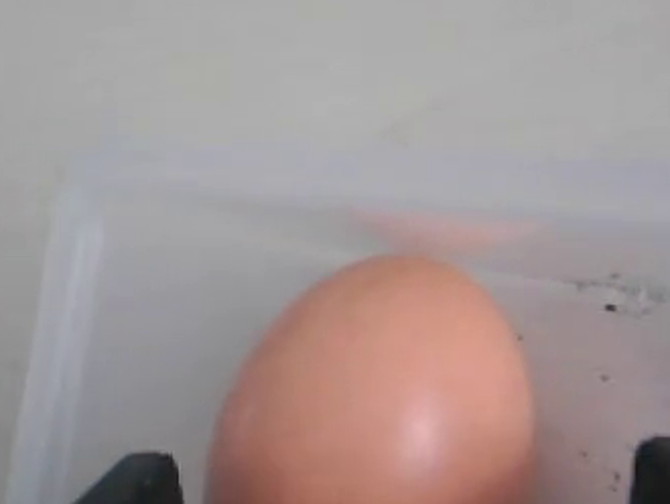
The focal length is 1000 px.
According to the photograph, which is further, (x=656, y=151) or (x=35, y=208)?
(x=35, y=208)

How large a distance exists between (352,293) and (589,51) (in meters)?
0.060

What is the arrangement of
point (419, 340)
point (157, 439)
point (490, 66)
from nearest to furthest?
point (419, 340)
point (490, 66)
point (157, 439)

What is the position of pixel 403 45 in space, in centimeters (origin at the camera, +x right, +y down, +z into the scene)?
(1.2, -3.7, 17.7)

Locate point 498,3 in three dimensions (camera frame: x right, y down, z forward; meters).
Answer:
(0.027, -0.042, 0.167)

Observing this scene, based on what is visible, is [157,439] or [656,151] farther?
[157,439]

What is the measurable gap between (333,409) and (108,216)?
112 millimetres

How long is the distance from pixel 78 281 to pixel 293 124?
63 millimetres

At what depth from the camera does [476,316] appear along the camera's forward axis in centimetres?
12.4

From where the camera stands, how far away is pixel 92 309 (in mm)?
214

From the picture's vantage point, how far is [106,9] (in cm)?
22.5

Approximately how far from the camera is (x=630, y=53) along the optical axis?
0.498ft

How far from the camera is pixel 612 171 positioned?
0.150 metres

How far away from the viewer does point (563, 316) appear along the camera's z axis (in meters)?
0.151

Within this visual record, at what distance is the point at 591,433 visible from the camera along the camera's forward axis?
0.478ft

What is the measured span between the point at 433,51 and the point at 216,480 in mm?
84

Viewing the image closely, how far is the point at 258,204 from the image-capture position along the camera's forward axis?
0.191 m

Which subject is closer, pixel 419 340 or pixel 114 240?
pixel 419 340

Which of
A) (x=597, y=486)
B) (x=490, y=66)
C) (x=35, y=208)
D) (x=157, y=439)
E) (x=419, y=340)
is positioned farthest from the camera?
(x=35, y=208)

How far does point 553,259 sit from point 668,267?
0.018m

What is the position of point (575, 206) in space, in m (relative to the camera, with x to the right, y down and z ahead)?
(0.037, -0.007, 0.153)

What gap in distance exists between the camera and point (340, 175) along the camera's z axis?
18.1 cm
